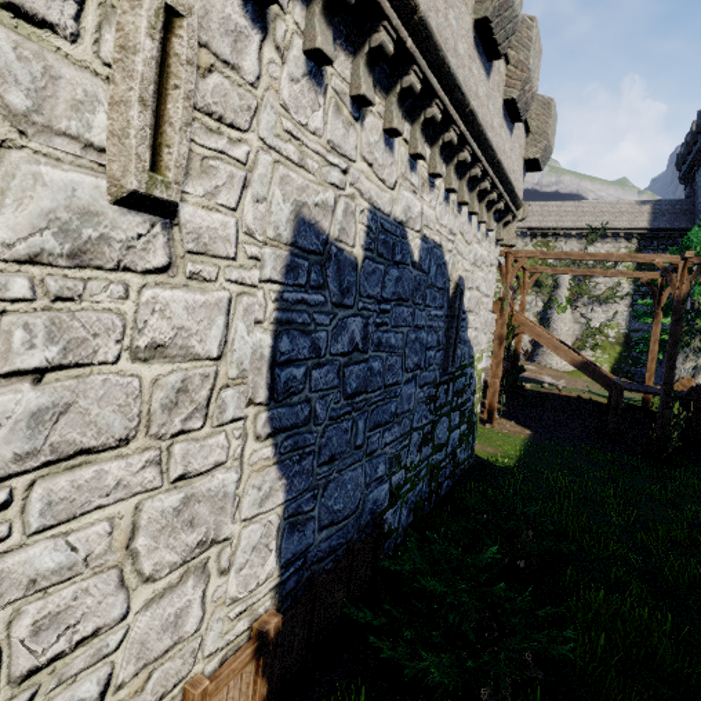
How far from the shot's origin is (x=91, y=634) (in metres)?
3.23

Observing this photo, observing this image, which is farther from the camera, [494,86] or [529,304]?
[529,304]

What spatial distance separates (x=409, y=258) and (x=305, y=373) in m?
3.37

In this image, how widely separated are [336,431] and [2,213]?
4601 mm

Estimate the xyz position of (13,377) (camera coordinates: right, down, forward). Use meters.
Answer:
(-1.93, 0.15, 2.46)

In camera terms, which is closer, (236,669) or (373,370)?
(236,669)

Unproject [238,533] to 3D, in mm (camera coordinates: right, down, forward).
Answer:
(-1152, 1834, 4579)

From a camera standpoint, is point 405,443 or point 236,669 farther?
point 405,443

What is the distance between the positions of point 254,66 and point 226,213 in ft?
4.37

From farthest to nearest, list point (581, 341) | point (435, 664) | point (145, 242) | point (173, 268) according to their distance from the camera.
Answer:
point (581, 341)
point (435, 664)
point (173, 268)
point (145, 242)

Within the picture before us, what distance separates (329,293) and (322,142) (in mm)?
1741

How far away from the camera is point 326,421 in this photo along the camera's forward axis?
5853 mm

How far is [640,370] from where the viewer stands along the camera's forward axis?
41.5 metres

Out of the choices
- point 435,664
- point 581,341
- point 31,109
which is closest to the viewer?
point 31,109

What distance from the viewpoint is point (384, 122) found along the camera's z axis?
5.99 meters

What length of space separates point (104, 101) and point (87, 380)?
179cm

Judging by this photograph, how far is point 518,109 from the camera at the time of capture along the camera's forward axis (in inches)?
406

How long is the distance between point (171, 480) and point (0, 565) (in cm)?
121

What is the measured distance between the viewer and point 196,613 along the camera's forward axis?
417 cm

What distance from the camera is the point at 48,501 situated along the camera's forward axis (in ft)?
9.11

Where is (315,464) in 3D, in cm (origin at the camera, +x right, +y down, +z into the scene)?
(-47, 144, 576)

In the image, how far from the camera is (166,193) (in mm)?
2972

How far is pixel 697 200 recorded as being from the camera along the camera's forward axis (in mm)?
37602
